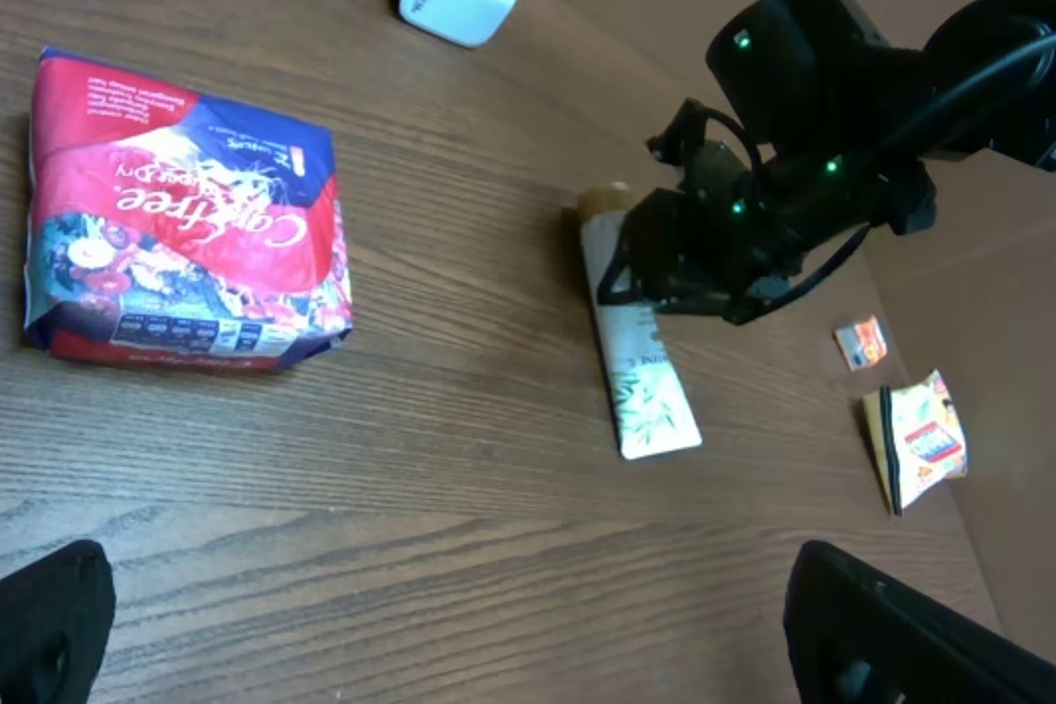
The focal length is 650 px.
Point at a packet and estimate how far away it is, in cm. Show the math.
Location: (186, 248)
Opposite edges: (32, 203), (340, 218)
Apparent span = √((340 − 32)² + (218 − 203)²) = 308 px
Physical span ≈ 12.6 cm
Depth = focal length × physical span ÷ apparent span = 650 × 12.6 ÷ 308 = 26.6 cm
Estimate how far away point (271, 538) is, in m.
0.297
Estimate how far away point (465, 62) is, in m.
0.513
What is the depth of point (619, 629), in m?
0.401
